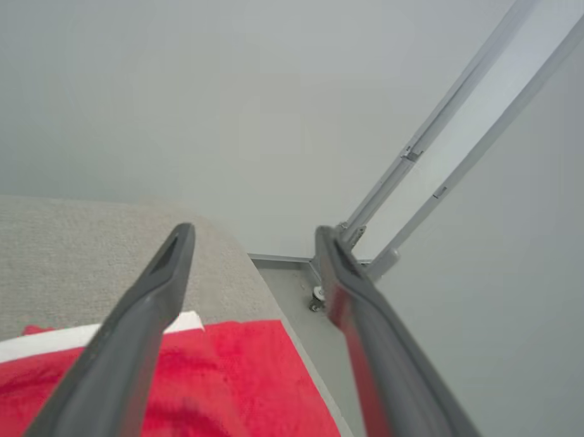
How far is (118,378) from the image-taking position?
5.6cm

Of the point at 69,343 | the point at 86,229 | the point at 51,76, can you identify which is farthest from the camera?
the point at 51,76

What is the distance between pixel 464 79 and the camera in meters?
0.745

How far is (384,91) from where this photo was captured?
693 millimetres

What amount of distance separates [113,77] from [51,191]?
0.755ft

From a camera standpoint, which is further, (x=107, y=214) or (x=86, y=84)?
(x=86, y=84)

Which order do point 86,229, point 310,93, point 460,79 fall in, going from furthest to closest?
point 460,79
point 310,93
point 86,229

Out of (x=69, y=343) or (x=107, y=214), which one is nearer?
(x=69, y=343)

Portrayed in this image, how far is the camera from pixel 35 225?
25.5 cm

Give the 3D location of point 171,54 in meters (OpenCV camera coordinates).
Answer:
(-0.188, -0.257, 0.462)

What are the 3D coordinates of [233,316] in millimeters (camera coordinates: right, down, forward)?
(-55, 92, 288)

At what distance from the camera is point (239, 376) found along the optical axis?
0.749 feet

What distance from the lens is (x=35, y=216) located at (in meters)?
0.264

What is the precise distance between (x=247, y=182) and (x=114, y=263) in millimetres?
445

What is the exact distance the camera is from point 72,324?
20.1cm

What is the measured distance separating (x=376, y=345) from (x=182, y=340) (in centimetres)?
18.5

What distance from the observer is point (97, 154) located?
1.635 ft

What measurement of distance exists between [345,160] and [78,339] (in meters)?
0.689

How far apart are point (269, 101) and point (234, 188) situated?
201mm

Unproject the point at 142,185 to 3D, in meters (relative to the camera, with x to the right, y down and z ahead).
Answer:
(-0.288, -0.064, 0.573)

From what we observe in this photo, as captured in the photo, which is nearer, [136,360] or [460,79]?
[136,360]

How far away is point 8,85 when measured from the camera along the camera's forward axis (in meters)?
0.381

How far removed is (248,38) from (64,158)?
36.5cm
